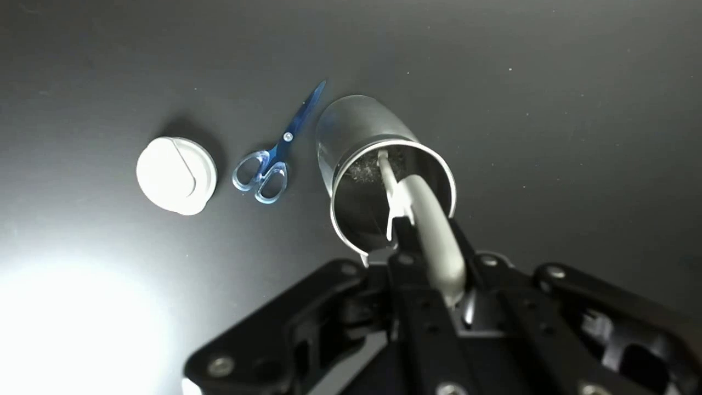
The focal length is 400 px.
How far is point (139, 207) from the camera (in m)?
0.486
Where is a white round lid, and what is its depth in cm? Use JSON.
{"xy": [176, 171], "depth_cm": 45.8}
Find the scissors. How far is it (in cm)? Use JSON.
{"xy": [271, 158], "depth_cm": 47.7}
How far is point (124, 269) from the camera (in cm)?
51.3
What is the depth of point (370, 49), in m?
0.449
